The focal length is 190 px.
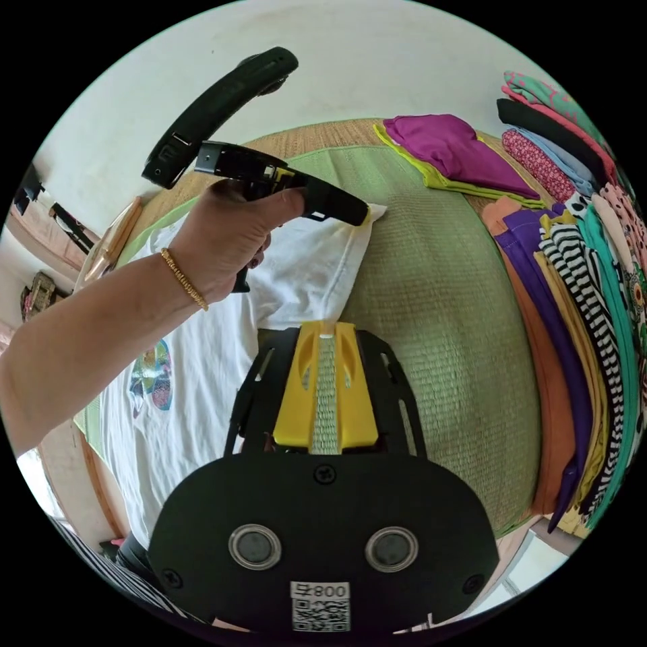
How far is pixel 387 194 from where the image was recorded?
0.250 metres

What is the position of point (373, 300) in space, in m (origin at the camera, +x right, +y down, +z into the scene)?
(0.052, -0.031, 0.203)

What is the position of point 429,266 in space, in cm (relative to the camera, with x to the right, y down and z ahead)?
(12.6, -7.6, 20.4)

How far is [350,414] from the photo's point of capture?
67 mm

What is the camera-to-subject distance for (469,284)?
7.49 inches

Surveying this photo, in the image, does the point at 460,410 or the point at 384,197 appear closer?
the point at 460,410

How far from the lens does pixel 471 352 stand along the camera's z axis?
169 millimetres

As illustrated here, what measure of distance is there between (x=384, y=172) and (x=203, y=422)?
0.486 m

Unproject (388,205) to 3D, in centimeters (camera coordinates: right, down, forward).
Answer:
(9.4, -18.6, 24.2)

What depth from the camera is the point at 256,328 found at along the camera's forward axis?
21.3 centimetres

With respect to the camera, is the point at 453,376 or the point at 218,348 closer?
the point at 453,376

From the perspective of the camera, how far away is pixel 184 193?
1.328 ft

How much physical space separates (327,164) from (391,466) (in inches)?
17.66

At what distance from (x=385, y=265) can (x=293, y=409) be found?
0.198 meters

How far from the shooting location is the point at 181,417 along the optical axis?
0.650 ft

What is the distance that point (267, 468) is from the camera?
45 mm

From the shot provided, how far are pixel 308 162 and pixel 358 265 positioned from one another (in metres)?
0.309

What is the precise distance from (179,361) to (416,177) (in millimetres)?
497

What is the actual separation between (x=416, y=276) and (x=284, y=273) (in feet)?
0.527

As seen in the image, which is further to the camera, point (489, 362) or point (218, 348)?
point (218, 348)

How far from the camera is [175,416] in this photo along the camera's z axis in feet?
0.654
